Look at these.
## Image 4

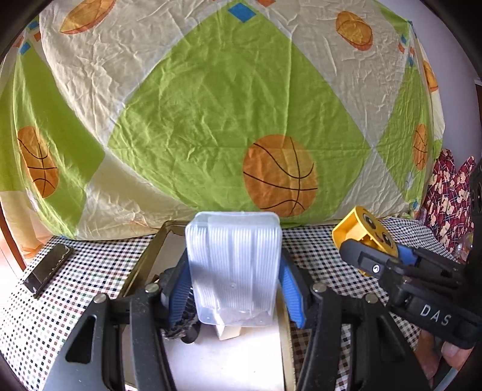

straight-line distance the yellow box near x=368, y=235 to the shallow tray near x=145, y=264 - 28.0 centimeters
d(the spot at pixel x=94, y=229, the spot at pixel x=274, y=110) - 40.7 centimeters
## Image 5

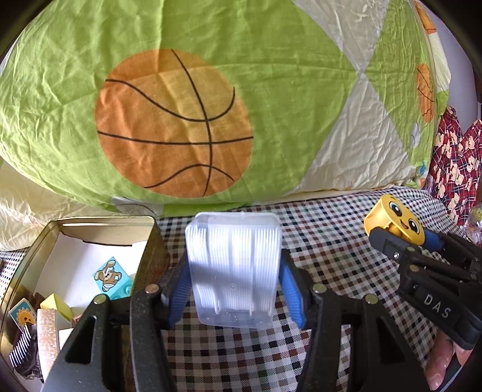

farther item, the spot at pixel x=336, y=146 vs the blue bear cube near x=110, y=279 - the spot at pixel x=336, y=146
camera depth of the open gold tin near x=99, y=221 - 17.5 centimeters
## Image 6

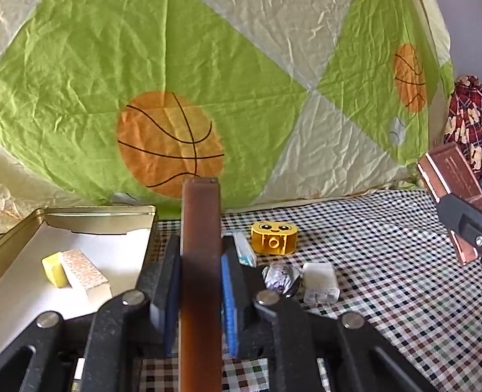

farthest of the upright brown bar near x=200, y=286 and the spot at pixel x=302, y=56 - the spot at pixel x=302, y=56
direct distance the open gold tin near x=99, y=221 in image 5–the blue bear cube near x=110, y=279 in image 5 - 8.8 centimeters
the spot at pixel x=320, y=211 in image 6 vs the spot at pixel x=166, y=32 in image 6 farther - the spot at pixel x=320, y=211 in image 6
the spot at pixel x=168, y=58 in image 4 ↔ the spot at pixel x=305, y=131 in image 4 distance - 25.4 centimeters
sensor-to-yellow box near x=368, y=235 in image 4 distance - 11.2 centimeters
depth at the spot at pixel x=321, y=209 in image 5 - 25.8 centimeters
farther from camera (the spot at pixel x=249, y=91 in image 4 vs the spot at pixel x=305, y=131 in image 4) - the spot at pixel x=305, y=131 in image 4
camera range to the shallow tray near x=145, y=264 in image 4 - 24.4 centimeters
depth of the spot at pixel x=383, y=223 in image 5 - 11.5 centimeters
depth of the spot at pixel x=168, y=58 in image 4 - 19.4 centimeters
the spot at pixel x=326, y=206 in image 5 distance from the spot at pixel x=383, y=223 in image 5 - 14.9 centimeters
